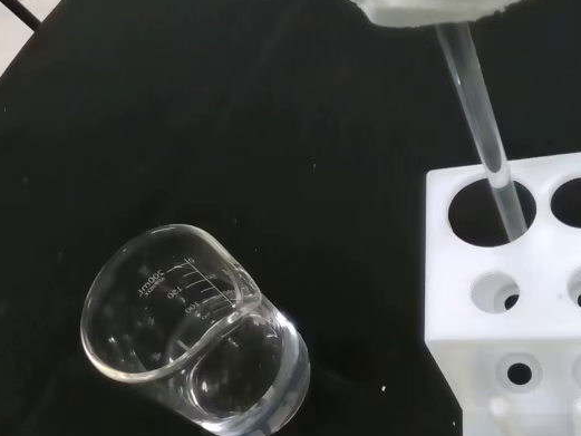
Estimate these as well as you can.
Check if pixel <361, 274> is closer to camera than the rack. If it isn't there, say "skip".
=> No.
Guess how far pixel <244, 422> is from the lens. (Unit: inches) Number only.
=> 12.0
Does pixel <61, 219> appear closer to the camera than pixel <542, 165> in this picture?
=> No.
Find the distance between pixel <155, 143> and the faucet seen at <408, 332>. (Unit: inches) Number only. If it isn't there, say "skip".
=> skip
